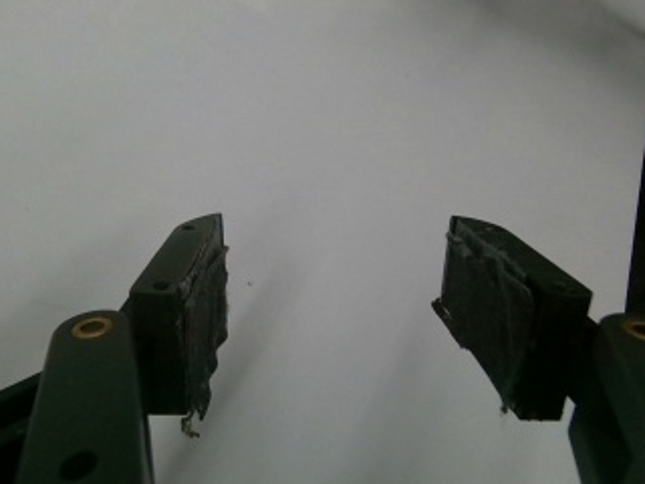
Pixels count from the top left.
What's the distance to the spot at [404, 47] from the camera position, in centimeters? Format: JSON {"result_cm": 24.5}
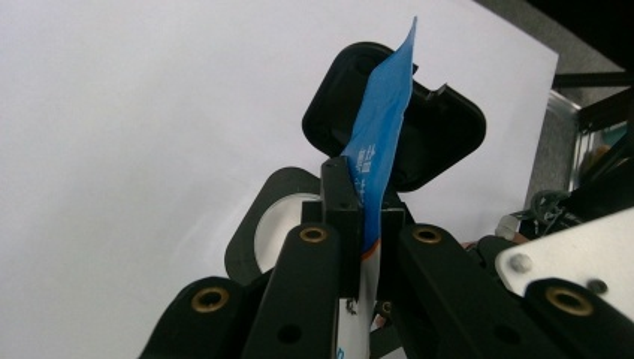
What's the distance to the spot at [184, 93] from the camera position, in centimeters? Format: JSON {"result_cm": 26.6}
